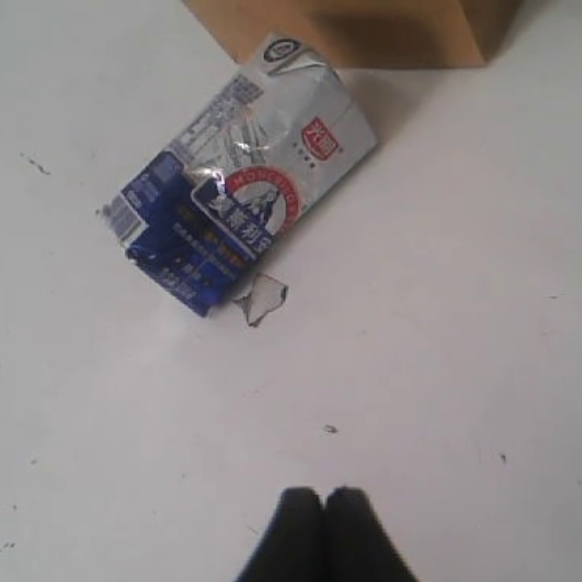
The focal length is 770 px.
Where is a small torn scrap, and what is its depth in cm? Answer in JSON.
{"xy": [269, 295], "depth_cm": 30.3}
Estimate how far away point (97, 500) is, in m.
0.298
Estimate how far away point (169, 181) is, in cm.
28.1
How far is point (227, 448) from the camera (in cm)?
27.7
